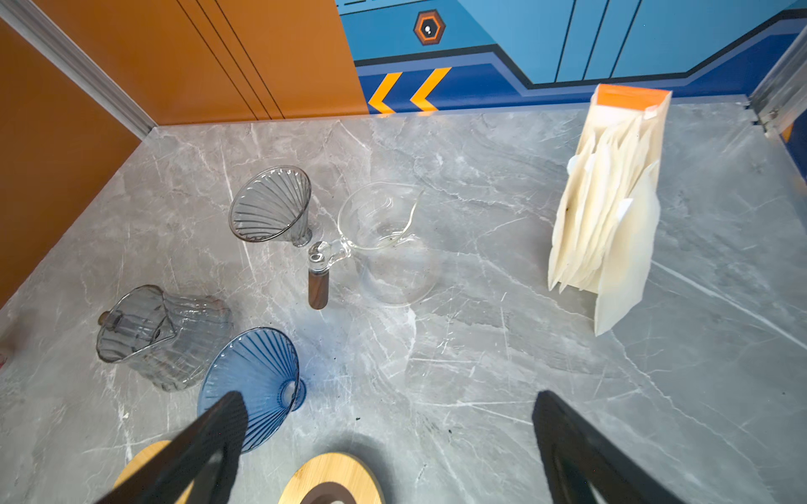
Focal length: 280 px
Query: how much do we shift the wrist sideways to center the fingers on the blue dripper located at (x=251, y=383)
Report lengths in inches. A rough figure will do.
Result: The lateral offset of the blue dripper located at (x=251, y=383) from the gripper fingertips is 6 inches left.
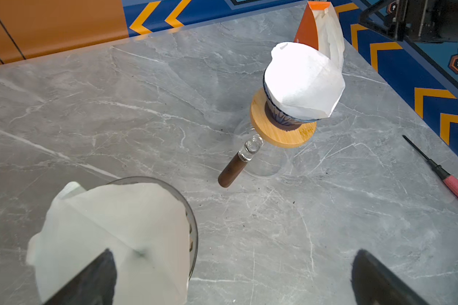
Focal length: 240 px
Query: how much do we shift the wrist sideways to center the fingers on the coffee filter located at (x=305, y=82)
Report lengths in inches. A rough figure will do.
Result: The lateral offset of the coffee filter located at (x=305, y=82) from the gripper fingertips is 4 inches right.
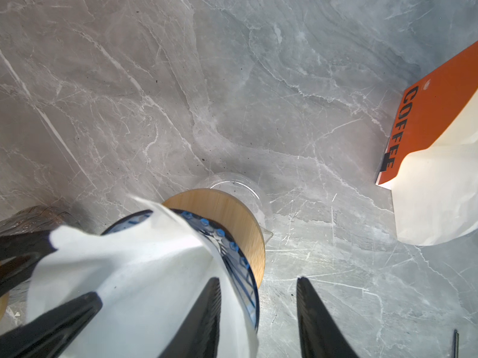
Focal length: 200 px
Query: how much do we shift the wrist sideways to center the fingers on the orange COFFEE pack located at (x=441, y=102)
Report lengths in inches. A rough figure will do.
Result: The lateral offset of the orange COFFEE pack located at (x=441, y=102) from the gripper fingertips is 7 inches right.
